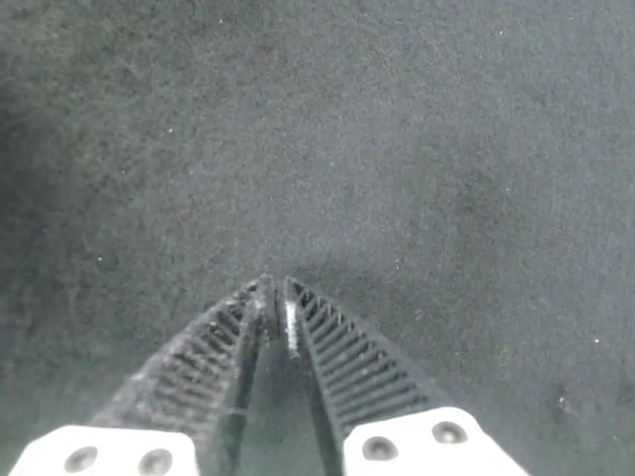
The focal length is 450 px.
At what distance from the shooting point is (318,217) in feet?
0.53

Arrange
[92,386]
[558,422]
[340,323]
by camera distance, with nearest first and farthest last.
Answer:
1. [340,323]
2. [92,386]
3. [558,422]

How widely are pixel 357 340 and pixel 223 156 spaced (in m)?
0.08

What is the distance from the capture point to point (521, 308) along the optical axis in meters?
0.19

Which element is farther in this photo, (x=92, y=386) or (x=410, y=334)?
(x=410, y=334)

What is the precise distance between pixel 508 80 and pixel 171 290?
0.562 ft

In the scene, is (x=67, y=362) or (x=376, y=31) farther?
(x=376, y=31)

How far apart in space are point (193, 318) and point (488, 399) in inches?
4.75

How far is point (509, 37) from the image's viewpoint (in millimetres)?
209

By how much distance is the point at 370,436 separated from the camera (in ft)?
0.25

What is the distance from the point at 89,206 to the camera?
0.14m

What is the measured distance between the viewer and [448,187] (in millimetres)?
186

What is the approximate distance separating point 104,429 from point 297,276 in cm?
8.8

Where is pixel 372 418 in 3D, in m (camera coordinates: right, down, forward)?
(0.011, 0.035, 0.084)

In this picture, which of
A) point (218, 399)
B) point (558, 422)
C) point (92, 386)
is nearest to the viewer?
point (218, 399)

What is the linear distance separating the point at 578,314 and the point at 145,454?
19.8cm

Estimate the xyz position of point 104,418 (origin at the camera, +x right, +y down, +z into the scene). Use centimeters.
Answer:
(-3.7, 3.3, 8.0)

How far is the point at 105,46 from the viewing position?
14.3 centimetres

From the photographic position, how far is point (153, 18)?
0.15 meters

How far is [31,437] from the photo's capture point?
0.12 metres

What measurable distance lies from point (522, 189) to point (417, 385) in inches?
5.56

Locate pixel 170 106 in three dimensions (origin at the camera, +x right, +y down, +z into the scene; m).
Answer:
(-0.046, -0.041, 0.148)

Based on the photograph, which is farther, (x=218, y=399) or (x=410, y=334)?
(x=410, y=334)
